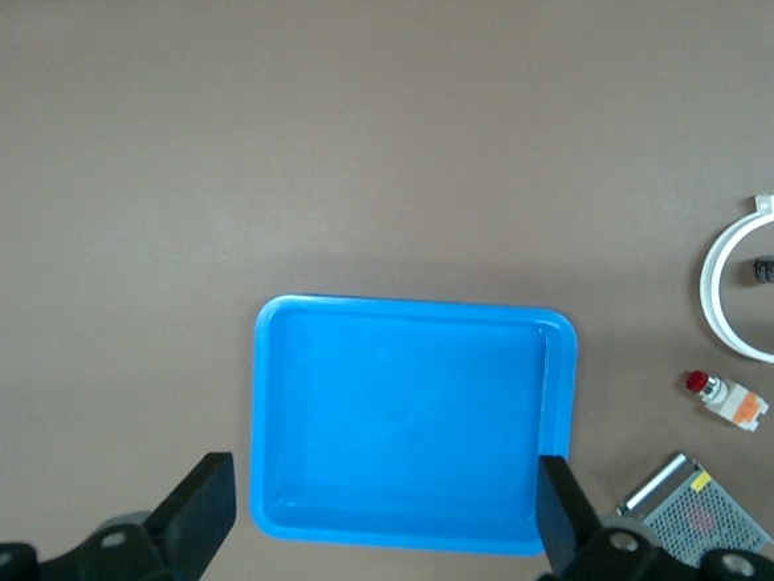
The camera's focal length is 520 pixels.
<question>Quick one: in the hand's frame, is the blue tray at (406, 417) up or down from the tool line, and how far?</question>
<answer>In the end effector's frame, the vertical correction needed to align with the blue tray at (406, 417) is 11 centimeters down.</answer>
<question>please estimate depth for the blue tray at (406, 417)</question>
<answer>The blue tray at (406, 417) sits about 57 centimeters away.</answer>
